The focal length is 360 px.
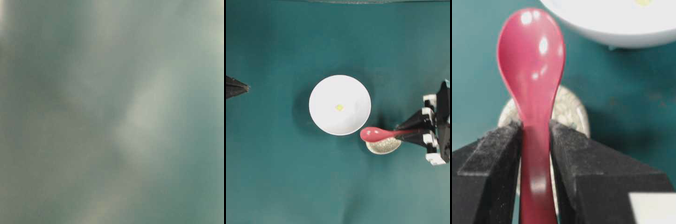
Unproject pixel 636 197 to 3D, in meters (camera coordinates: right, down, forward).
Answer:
(0.015, 0.018, 0.076)

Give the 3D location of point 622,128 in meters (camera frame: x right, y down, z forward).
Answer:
(0.041, 0.011, 0.250)

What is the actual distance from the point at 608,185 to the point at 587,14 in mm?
215

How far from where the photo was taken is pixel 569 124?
0.237 meters

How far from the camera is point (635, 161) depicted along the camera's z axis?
0.317 ft

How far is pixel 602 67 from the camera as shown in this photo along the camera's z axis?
27.6 centimetres

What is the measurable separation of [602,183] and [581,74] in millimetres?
202

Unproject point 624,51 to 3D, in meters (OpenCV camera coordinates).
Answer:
(0.047, -0.046, 0.279)

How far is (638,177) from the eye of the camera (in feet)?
0.278

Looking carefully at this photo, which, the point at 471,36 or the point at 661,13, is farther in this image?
the point at 471,36

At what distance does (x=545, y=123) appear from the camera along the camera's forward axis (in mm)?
152

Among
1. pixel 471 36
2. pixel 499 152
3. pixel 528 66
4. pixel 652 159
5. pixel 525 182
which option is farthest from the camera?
pixel 471 36

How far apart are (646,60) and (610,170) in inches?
7.76

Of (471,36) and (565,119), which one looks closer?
(565,119)

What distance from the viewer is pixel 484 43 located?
0.309 m

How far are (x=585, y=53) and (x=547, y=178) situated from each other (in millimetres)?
167

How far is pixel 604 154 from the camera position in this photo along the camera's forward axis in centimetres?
10.3

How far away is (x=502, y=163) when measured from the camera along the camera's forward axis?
0.347ft

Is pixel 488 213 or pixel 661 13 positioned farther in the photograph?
pixel 661 13

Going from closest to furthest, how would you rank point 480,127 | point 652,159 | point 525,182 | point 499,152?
point 499,152 → point 525,182 → point 652,159 → point 480,127

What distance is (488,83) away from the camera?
28.8cm

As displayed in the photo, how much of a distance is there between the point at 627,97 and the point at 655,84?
0.074 feet

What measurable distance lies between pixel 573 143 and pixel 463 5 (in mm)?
266
